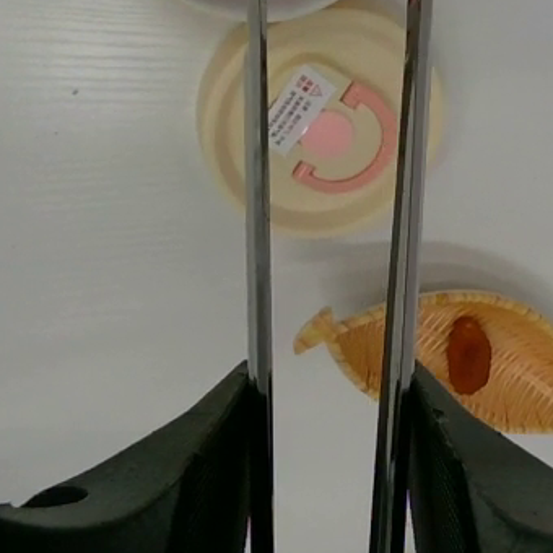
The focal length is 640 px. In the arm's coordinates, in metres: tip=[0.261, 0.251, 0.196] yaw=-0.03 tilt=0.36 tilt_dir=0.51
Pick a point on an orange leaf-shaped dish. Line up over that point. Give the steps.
Orange leaf-shaped dish: at (534, 392)
Spot straight below the gripper: (212, 90)
Offset right in the picture ~ 0.205 m
Offset up in the picture ~ -0.252 m
Picture right, in the arm's axes = (cos(yaw), sin(yaw)) = (cos(-0.03), sin(-0.03)) = (1.000, -0.030)
Picture up, in the arm's axes = (-sin(yaw), cos(yaw)) = (0.030, 1.000)
Move = offset right * picture right + offset up * picture up = 0.205 * (1.000, -0.030) + (-0.252) * (0.030, 1.000) = (0.197, -0.258) m
New position = tip + move = (0.261, 0.251) + (0.197, -0.258) = (0.458, -0.007) m
Distance to move = sqrt(0.197**2 + (-0.258)**2) = 0.325 m
Lined up already (within 0.02 m)? 0.325 >= 0.02, so no
